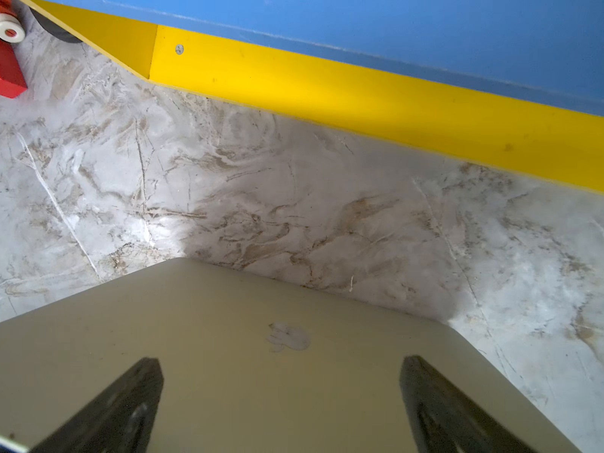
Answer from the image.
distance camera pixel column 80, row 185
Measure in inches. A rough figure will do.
Close to 12 inches.
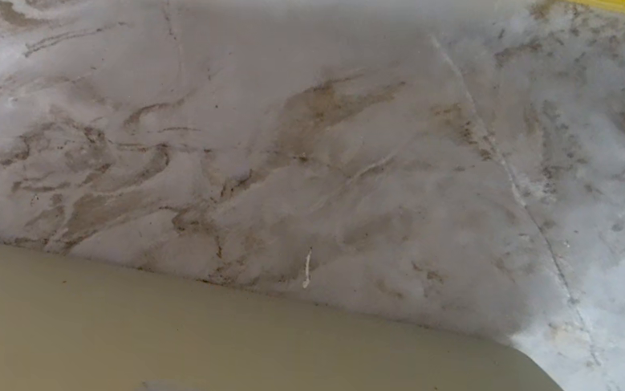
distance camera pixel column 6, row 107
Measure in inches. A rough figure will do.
Close to 10 inches.
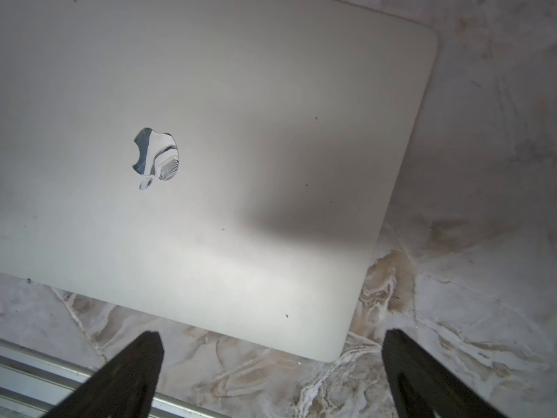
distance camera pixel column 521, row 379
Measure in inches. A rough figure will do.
Close to 7 inches.
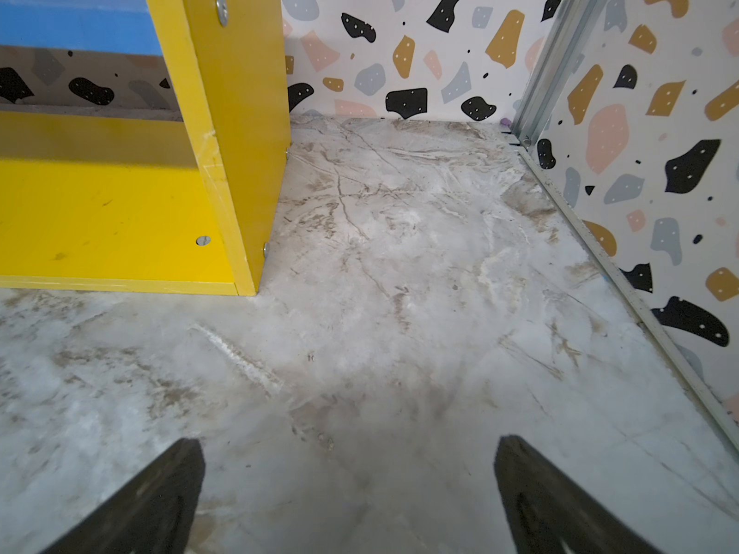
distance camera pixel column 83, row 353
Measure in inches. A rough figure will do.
Close to 7 inches.
